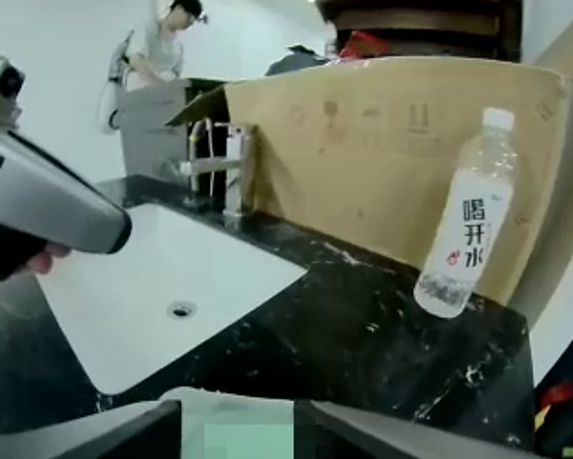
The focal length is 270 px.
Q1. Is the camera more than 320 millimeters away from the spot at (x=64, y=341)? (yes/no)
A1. No.

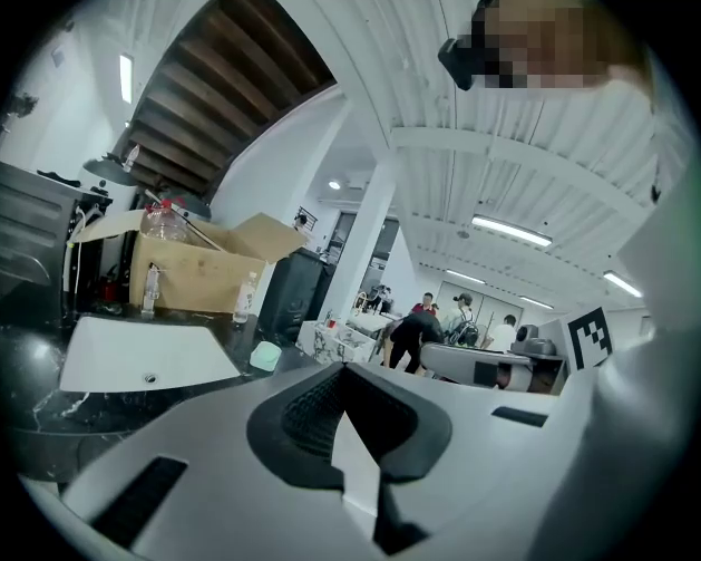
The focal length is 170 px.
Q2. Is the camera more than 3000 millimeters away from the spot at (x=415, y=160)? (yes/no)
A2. No.

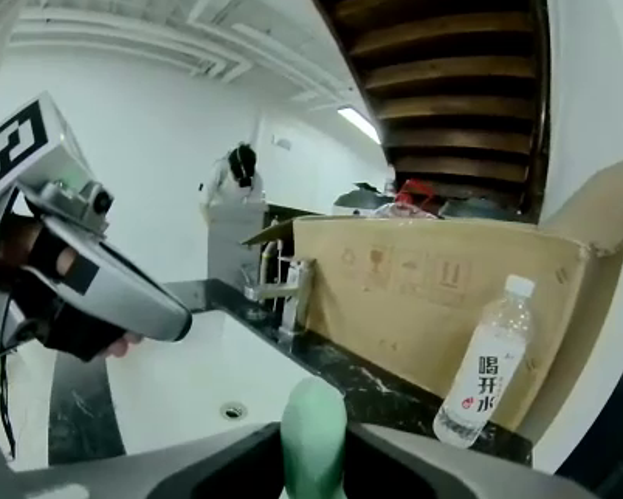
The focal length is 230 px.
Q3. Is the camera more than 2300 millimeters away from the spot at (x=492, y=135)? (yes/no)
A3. No.

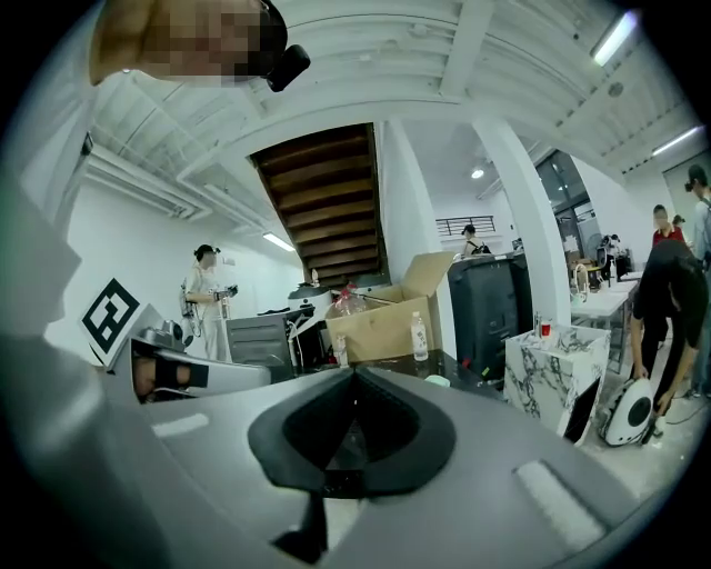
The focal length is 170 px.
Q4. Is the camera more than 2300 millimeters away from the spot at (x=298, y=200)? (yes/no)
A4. No.

